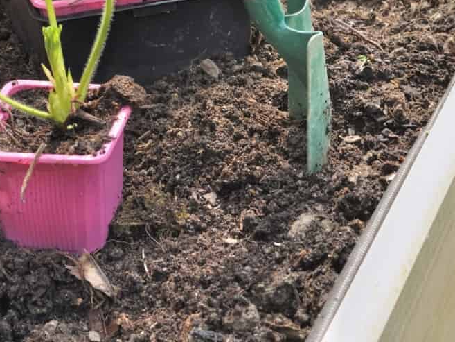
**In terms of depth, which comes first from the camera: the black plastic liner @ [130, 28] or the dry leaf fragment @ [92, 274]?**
the dry leaf fragment

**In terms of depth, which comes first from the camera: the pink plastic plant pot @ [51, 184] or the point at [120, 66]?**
the pink plastic plant pot @ [51, 184]

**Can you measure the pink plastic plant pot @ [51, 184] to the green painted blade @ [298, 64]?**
roughly 12.9 centimeters

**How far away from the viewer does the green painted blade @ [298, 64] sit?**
roughly 63.6 centimeters

